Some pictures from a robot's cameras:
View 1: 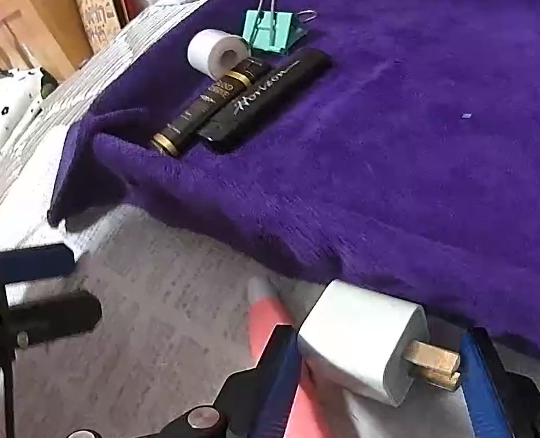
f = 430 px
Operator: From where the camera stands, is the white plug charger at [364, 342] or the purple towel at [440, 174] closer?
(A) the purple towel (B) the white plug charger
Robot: (B)
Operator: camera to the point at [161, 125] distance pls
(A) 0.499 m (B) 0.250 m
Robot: (B)
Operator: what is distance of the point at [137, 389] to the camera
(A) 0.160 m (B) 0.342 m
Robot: (A)
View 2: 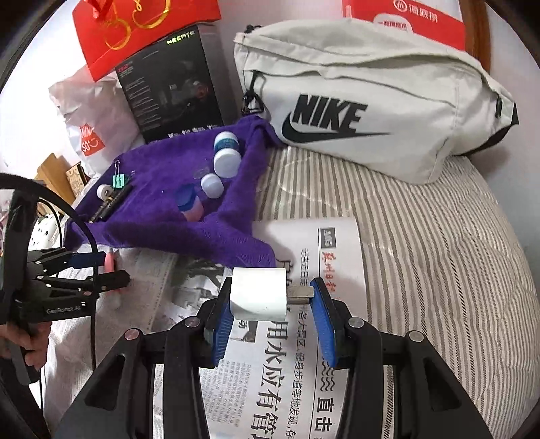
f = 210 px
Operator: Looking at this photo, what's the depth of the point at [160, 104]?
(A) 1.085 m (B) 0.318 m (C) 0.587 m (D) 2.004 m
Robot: (B)
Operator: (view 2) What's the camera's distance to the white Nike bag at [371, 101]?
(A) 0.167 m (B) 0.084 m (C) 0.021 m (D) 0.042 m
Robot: (A)
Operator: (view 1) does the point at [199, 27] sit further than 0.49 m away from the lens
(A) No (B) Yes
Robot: (A)
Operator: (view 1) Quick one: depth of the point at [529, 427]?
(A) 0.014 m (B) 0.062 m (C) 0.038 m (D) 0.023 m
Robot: (B)
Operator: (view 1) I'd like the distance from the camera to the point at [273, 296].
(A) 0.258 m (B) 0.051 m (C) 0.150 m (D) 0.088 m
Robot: (C)
